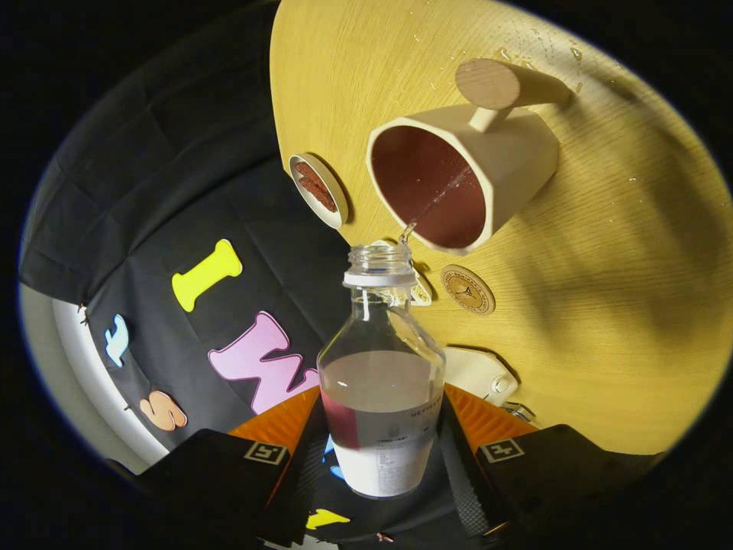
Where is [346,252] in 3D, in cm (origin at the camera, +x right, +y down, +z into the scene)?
(-6.1, -7.8, 74.7)

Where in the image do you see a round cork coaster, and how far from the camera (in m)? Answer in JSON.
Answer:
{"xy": [468, 289], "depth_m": 0.323}

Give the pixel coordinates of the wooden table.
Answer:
[616, 290]

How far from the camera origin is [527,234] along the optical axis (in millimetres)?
185

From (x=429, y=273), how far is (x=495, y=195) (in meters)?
0.316

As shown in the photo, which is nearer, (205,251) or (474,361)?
(474,361)

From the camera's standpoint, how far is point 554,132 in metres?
0.100

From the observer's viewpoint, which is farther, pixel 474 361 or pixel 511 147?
pixel 474 361

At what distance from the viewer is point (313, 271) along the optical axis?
0.725 meters

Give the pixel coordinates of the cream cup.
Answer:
(460, 172)

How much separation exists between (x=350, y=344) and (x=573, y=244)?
190 mm

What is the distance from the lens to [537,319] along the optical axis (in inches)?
9.68

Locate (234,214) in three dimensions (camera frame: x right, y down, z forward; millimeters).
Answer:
(-465, -246, 772)

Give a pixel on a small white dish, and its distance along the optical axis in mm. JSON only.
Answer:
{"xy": [318, 189], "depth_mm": 531}

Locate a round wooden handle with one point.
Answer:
(490, 84)

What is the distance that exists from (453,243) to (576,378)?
1.057 ft

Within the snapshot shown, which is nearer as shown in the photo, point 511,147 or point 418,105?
point 511,147

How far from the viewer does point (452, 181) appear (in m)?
0.148

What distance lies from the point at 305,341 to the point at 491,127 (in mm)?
695

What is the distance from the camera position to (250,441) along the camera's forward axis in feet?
0.220

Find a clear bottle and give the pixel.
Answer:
(380,366)

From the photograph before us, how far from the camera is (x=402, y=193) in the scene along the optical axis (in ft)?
0.467

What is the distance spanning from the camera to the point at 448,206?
144mm
